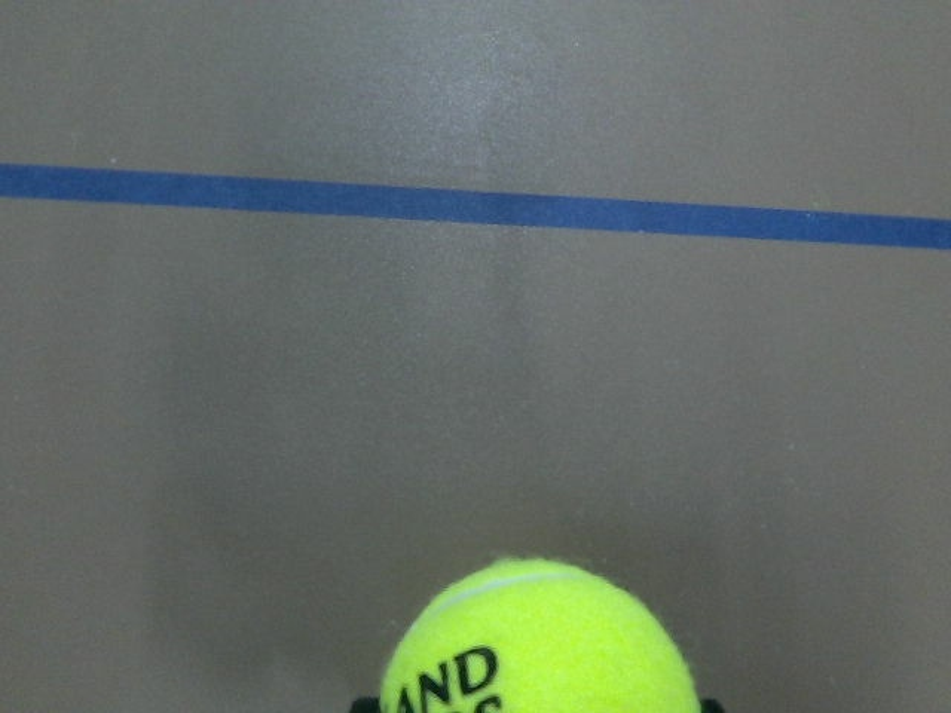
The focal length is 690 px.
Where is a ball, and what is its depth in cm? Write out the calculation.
Pixel: (526, 635)
Edges: (404, 635), (667, 635)
Apparent size = 667 − 404 = 263 px
Physical size ≈ 5.2 cm
Distance = focal length × physical size / apparent size = 690 × 5.2 / 263 = 13.6 cm
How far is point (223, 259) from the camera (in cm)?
19.5
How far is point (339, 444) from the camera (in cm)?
18.7
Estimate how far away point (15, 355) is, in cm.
18.5
